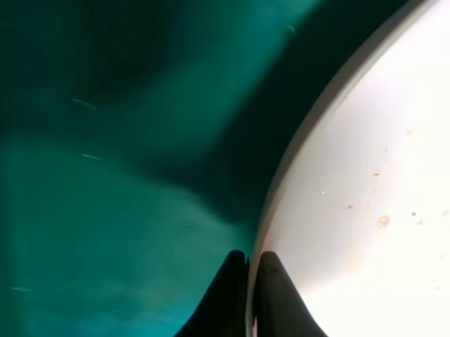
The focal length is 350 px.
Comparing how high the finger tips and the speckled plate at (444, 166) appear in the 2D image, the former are lower.
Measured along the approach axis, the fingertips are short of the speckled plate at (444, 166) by 1.1 centimetres.
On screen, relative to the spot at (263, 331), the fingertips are higher.
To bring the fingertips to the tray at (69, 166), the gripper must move 4.6 centimetres to the left, 2.8 centimetres up and 0.7 centimetres forward.
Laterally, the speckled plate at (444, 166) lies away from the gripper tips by 5.3 centimetres to the right.
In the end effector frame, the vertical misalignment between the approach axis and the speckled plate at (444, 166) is 2.6 centimetres up.
